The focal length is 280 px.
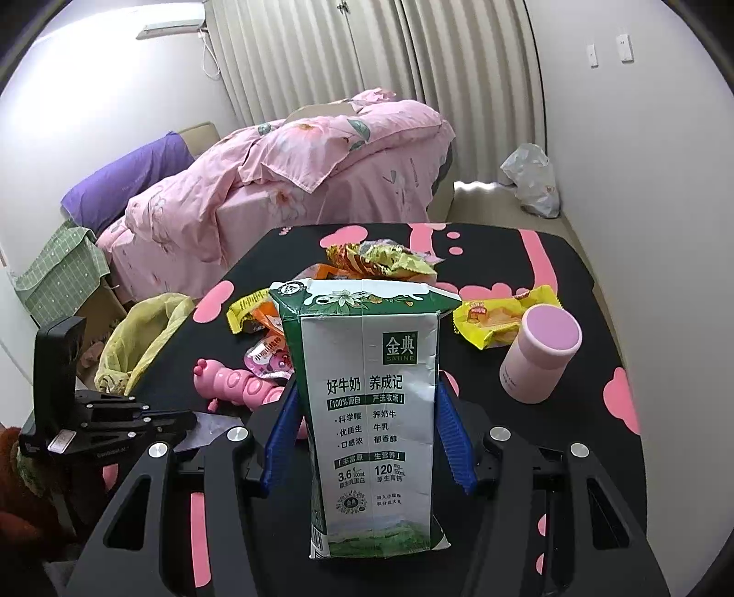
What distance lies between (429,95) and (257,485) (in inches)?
88.46

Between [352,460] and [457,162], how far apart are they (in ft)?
7.32

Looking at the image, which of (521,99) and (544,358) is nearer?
(544,358)

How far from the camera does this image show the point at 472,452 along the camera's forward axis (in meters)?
0.07

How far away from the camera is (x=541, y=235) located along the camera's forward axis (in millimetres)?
374

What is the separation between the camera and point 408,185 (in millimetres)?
675

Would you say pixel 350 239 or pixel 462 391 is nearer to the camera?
pixel 462 391

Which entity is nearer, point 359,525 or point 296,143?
point 359,525

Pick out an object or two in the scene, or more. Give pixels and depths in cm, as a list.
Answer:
- flattened green-and-white milk carton (367, 404): 10.7 cm
- pink bed (297, 184): 43.5 cm
- yellow snack packet (500, 317): 25.6 cm
- pink-capped bottle (539, 354): 16.4 cm

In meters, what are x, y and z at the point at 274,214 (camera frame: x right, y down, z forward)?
(-0.199, -0.202, 0.560)

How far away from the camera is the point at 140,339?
16.11 inches

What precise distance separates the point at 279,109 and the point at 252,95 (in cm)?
36.1

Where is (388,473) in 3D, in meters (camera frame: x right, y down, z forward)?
(0.009, 0.070, 0.108)

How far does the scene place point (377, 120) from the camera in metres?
0.53

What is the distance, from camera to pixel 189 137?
5.740ft

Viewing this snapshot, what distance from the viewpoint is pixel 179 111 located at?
64.84 inches

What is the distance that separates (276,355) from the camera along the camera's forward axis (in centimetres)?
23.4

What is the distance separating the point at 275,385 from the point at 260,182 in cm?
51.7
